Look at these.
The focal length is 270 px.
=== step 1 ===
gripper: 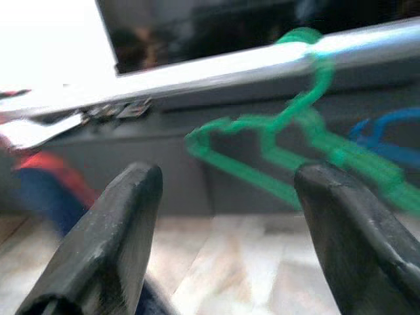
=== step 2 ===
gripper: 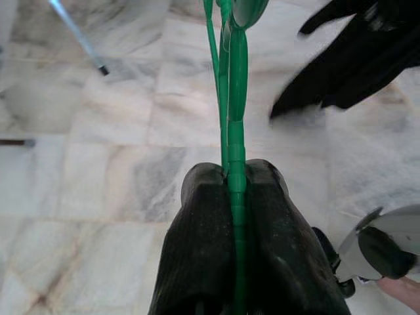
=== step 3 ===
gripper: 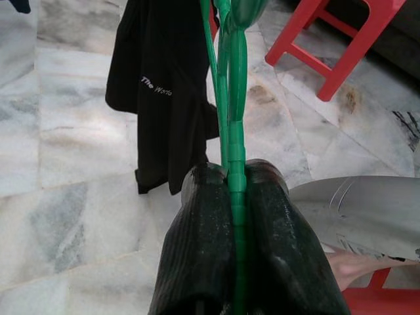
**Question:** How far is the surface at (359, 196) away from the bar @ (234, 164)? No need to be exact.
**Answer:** 28 centimetres

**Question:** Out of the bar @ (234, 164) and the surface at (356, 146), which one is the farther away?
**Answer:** The surface at (356, 146)

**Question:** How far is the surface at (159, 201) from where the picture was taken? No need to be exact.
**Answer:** 83 centimetres

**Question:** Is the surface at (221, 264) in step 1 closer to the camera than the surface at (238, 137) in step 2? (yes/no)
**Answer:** No

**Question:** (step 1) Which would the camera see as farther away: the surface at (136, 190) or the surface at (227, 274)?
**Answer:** The surface at (227, 274)

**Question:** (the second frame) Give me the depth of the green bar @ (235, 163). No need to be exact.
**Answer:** 8 centimetres

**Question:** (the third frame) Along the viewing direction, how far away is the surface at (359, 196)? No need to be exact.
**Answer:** 31 centimetres

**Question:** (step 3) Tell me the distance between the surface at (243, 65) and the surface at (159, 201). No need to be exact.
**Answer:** 79 centimetres

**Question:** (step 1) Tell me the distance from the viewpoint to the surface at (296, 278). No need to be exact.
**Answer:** 88 centimetres

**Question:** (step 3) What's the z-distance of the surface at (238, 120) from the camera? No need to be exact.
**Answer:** 8 centimetres

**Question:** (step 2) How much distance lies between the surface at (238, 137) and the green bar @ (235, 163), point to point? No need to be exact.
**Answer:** 1 centimetre

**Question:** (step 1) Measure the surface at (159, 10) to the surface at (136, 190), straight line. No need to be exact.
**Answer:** 89 centimetres

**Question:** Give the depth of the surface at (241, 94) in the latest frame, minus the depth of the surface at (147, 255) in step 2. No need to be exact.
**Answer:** -66 centimetres

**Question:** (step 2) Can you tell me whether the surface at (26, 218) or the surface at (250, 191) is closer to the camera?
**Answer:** The surface at (250, 191)

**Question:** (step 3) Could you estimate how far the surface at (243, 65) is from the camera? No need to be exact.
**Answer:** 8 centimetres

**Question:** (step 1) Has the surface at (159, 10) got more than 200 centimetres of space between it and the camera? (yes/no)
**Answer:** No

